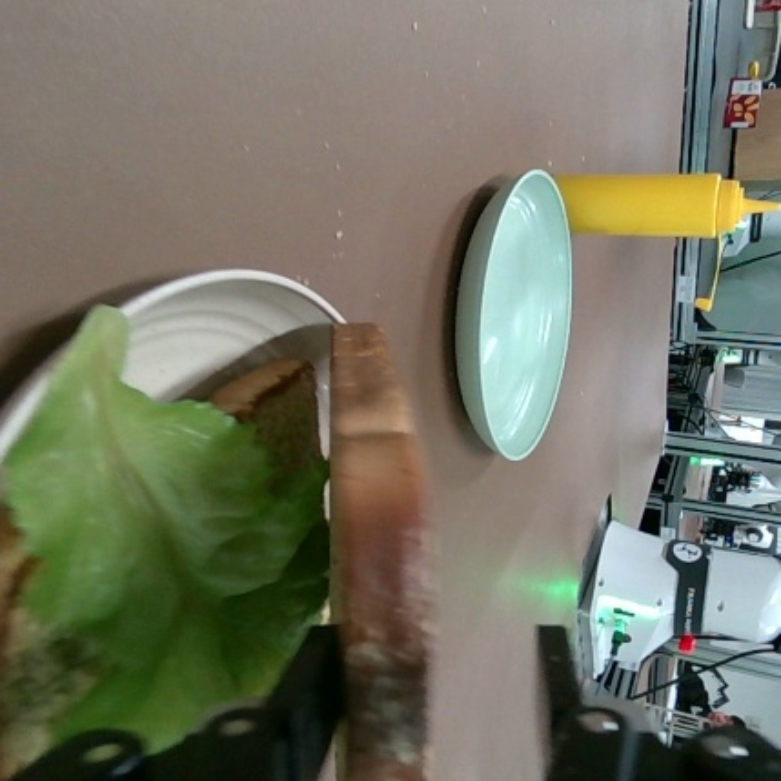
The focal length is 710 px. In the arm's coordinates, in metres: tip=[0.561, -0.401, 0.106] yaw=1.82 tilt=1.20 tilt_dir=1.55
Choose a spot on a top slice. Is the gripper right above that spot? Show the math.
Top slice: pixel (377, 552)
Where the gripper would land: (192, 596)
Error right in the picture ≈ -0.012 m, ignoring height (the point only appears right of the landing spot because of the viewpoint)
Error up in the picture ≈ 0.035 m
Picture right, in the arm's axes = (cos(yaw), sin(yaw)) = (cos(1.82), sin(1.82)) = (-0.247, 0.969)
Picture up, in the arm's axes = (-sin(yaw), cos(yaw)) = (-0.969, -0.247)
Move = error right · picture right + error up · picture up = -0.012 · (-0.247, 0.969) + 0.035 · (-0.969, -0.247) = (-0.031, -0.020) m
Target = tip + move = (0.561, -0.401) + (-0.031, -0.020) = (0.530, -0.421) m
Distance to move = √((-0.031)² + (-0.020)²) = 0.037 m
Lined up (within 0.02 m)? 0.037 ≥ 0.02, so no
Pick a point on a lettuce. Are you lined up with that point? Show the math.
Lettuce: pixel (168, 534)
Where the gripper would land: (192, 596)
Error right in the picture ≈ 0.000 m
Error up in the picture ≈ 0.017 m
Picture right, in the arm's axes = (cos(yaw), sin(yaw)) = (cos(1.82), sin(1.82)) = (-0.247, 0.969)
Picture up, in the arm's axes = (-sin(yaw), cos(yaw)) = (-0.969, -0.247)
Move = error right · picture right + error up · picture up = 0.000 · (-0.247, 0.969) + 0.017 · (-0.969, -0.247) = (-0.016, -0.004) m
Target = tip + move = (0.561, -0.401) + (-0.016, -0.004) = (0.545, -0.405) m
Distance to move = √((-0.016)² + (-0.004)²) = 0.016 m
Lined up (within 0.02 m)? 0.016 < 0.02, so yes
